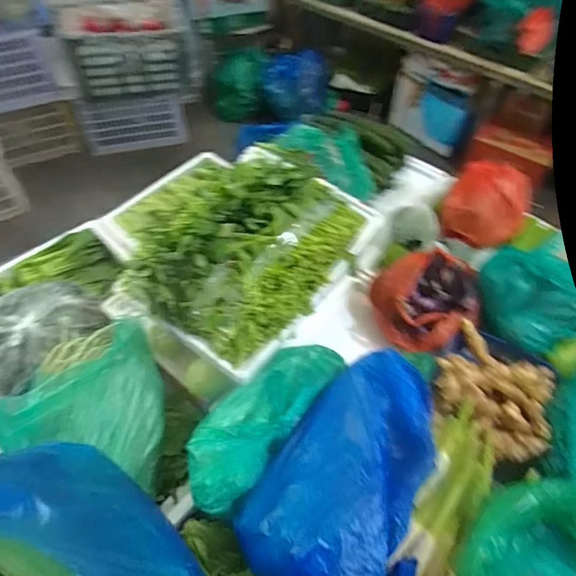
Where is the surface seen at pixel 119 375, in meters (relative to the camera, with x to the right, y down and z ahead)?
(-0.401, 0.208, 1.025)

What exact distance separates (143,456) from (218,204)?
0.628m

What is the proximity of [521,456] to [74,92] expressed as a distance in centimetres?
210.0

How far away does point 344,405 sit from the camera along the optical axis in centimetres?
86.3

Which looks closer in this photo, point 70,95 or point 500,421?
point 500,421

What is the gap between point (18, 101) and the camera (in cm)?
184.2

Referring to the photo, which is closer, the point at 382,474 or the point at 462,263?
the point at 382,474

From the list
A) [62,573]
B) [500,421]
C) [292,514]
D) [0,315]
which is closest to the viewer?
[62,573]

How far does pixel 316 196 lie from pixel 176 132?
1289 millimetres

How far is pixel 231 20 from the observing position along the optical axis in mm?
2277

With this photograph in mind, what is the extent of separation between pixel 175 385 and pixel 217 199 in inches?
19.27

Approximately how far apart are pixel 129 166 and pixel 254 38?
39.43 inches

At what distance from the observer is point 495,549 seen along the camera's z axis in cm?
72.0

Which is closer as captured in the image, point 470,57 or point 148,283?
point 148,283

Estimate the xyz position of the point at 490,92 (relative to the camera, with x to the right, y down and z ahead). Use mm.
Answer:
(863, -835, 1831)

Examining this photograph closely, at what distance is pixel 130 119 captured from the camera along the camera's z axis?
2011mm

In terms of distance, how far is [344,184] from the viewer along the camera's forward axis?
124.8 cm

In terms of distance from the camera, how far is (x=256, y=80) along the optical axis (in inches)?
86.44

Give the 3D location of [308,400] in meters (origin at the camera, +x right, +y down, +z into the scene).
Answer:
(0.044, 0.241, 0.921)

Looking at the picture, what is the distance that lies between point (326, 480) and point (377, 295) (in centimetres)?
56.0

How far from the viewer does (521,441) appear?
2.871ft

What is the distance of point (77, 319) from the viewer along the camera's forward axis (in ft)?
3.767

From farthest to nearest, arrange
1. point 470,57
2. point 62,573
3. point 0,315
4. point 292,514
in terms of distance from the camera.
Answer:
point 470,57 > point 0,315 > point 292,514 > point 62,573
